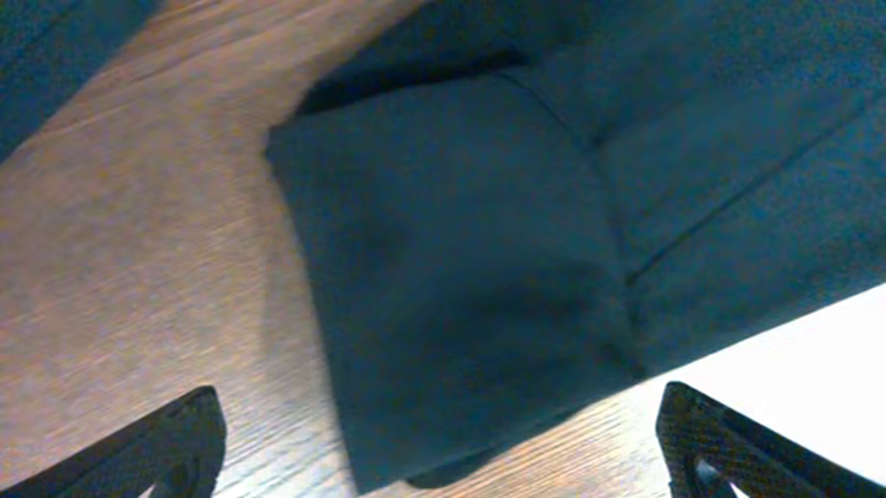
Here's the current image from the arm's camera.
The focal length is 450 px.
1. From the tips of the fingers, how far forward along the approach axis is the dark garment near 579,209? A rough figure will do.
Approx. 90 millimetres
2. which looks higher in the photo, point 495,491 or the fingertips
The fingertips
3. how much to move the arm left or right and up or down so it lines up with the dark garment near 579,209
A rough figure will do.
Right: 52 millimetres, then up: 11 millimetres
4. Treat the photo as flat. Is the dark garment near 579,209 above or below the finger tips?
Above
